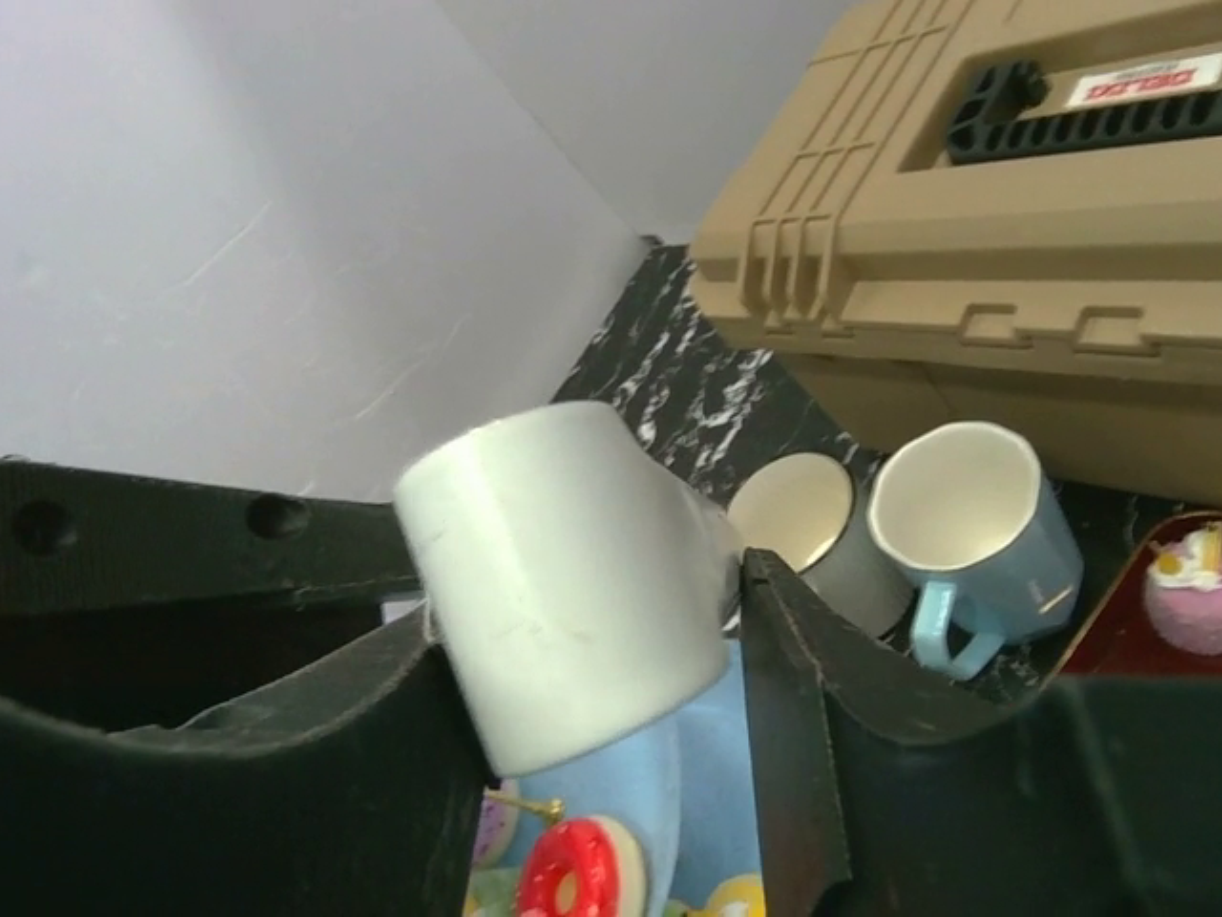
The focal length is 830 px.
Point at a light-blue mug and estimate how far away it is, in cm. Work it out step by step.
Position in the image: (967, 520)
Edges: (935, 430), (1010, 643)
Span in pixels = sqrt((1010 - 935)**2 + (643 - 430)**2) = 226 px
Physical span ~ 11.4 cm
Depth = focal length * physical span / span in pixels = 830 * 11.4 / 226 = 41.9 cm
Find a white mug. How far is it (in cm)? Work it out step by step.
Position in the image: (573, 549)
Edges: (524, 413), (641, 724)
Span in pixels = sqrt((641 - 524)**2 + (724 - 413)**2) = 332 px
Physical span ~ 4.1 cm
Depth = focal length * physical span / span in pixels = 830 * 4.1 / 332 = 10.2 cm
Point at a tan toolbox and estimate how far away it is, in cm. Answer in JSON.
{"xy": [1091, 224], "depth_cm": 29.8}
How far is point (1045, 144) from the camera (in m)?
0.330
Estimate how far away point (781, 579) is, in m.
0.123
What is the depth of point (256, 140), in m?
0.725
